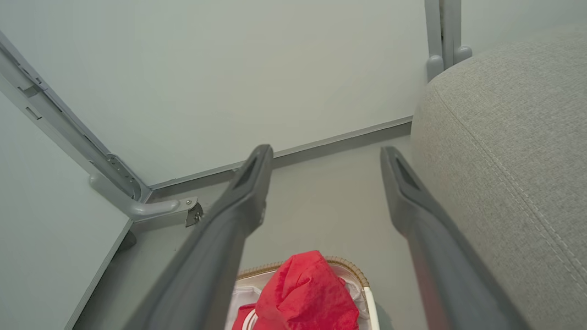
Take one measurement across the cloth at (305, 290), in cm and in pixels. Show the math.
Actual span ≈ 12.6 cm
Endpoints: (262, 290), (347, 290)
Span in pixels = 347 - 262 = 85 px
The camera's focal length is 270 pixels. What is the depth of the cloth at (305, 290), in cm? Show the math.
Distance from the camera = focal length × actual span / span in pixels = 270 × 12.6 / 85 = 40.0 cm
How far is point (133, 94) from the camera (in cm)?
71.9
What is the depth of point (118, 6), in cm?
59.4
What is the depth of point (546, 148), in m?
0.24
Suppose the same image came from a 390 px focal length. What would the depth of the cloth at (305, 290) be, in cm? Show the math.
Distance from the camera = focal length × actual span / span in pixels = 390 × 12.6 / 85 = 57.8 cm
